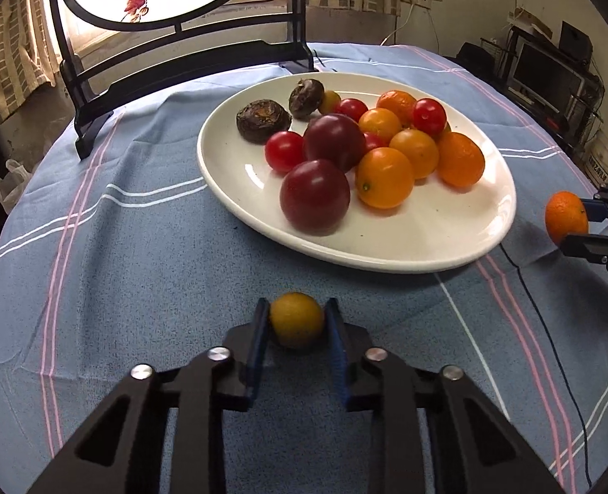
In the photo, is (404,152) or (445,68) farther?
(445,68)

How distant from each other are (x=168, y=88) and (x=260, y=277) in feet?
1.25

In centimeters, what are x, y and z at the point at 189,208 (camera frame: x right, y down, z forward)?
(-8.2, -2.8, 16.8)

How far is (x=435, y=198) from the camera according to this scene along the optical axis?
0.17m

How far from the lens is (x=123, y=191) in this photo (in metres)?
0.17

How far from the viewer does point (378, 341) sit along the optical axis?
0.389ft

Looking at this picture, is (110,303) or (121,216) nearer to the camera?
(110,303)

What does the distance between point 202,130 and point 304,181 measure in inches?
3.95

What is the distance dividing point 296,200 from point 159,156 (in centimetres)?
17.1

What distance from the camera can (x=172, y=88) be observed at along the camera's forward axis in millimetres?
315

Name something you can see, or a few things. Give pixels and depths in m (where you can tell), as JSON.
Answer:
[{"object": "monitor", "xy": [549, 71]}, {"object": "thin black cable", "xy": [544, 325]}, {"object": "white plate", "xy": [383, 257]}, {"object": "round painted screen", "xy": [184, 75], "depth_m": 0.272}, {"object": "small yellow fruit", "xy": [296, 319], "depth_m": 0.105}]

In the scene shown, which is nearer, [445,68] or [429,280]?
[429,280]

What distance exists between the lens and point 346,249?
138 millimetres

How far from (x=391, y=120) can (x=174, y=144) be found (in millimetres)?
206

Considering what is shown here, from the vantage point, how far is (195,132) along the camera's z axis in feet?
0.76

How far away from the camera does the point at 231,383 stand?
0.225ft

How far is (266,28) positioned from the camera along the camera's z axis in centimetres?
71.9

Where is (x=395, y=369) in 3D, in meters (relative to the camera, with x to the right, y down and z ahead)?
(0.029, 0.038, 0.070)
